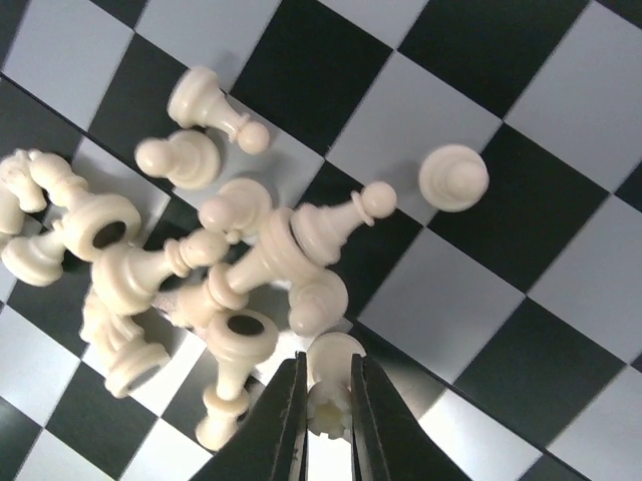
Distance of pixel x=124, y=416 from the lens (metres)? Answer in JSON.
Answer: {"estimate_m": 0.127}
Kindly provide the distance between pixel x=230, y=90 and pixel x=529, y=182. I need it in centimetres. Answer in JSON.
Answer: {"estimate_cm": 8.0}
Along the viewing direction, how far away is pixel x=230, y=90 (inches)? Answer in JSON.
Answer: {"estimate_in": 4.1}
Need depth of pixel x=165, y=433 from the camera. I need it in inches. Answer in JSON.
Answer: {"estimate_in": 4.9}
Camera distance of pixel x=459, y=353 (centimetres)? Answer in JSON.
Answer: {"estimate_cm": 10.6}
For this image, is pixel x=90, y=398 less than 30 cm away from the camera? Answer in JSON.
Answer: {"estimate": true}
